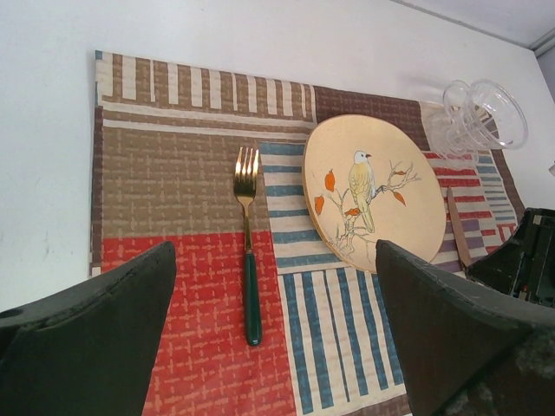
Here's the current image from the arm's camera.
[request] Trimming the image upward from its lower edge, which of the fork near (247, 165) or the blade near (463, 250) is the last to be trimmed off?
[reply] the fork
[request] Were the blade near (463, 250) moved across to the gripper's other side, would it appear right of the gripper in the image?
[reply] no
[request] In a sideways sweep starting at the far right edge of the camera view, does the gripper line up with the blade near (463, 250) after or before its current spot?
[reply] before
